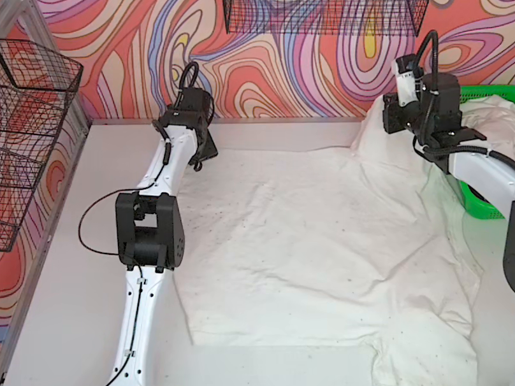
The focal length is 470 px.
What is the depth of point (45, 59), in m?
0.860
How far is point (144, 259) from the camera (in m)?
0.736
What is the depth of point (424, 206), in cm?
106.3
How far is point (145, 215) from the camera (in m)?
0.763
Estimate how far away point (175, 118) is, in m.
0.881
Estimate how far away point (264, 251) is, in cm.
99.4
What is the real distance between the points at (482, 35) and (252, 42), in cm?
54.3
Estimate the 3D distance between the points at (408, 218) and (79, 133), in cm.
89.0
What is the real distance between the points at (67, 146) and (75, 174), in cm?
10.6
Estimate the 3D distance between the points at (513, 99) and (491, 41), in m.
0.164
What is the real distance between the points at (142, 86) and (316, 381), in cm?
81.3
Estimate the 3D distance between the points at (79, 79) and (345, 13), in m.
0.584
